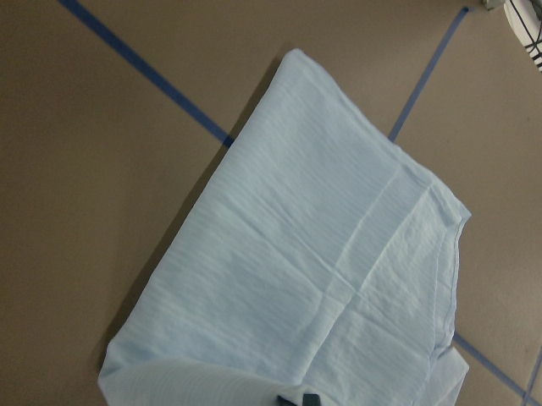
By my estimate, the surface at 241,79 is 36.2 cm from the camera.
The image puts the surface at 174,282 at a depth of 32.1 cm.
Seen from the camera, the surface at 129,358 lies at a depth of 30.6 cm.
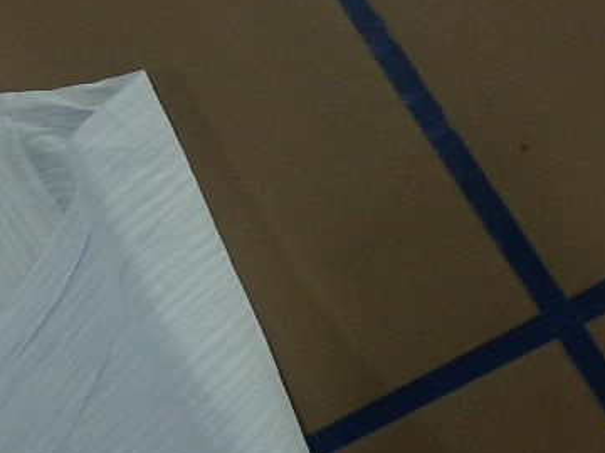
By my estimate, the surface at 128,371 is 32.7 cm from the camera.
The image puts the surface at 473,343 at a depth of 29.5 cm.
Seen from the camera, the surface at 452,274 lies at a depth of 29.5 cm.
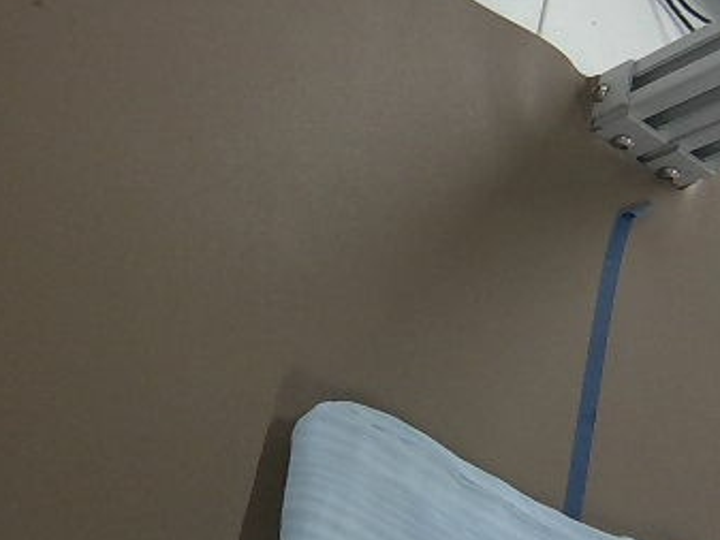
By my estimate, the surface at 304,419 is 35.6 cm from the camera.
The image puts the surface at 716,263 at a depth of 51.5 cm.
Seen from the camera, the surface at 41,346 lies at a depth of 31.3 cm.
